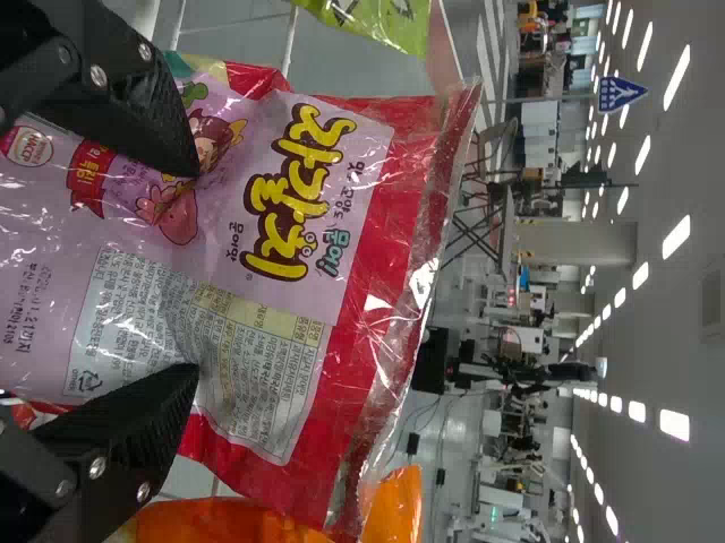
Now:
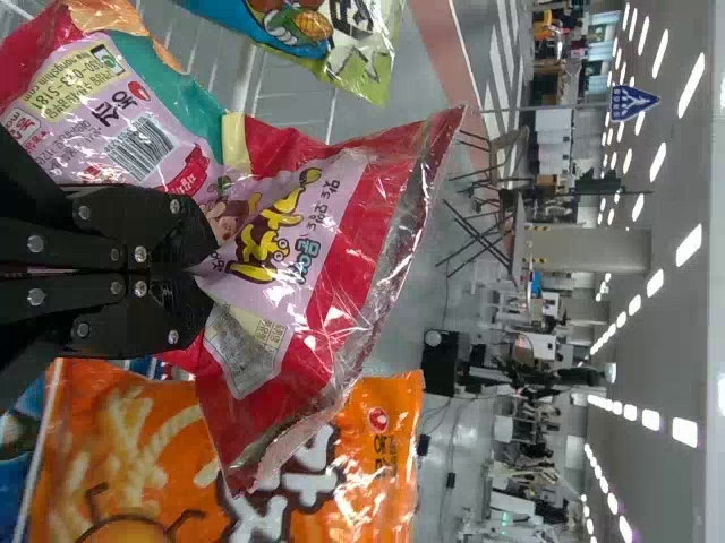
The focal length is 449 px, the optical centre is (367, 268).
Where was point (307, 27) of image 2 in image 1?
out of view
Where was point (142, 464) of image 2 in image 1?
out of view
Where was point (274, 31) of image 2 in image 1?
out of view
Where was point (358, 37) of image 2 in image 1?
out of view
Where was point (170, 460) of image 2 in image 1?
out of view
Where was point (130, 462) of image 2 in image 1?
out of view
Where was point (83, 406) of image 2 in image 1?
out of view
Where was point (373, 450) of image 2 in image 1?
out of view
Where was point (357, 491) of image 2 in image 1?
out of view
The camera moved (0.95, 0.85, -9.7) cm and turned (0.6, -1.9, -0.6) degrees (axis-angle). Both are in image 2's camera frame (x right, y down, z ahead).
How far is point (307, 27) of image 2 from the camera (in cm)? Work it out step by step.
In image 1: out of view, so can't triangulate
Estimated depth ≈ 29.1 cm
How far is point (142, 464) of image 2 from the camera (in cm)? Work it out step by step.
In image 1: out of view, so can't triangulate
Estimated depth ≈ 24.5 cm
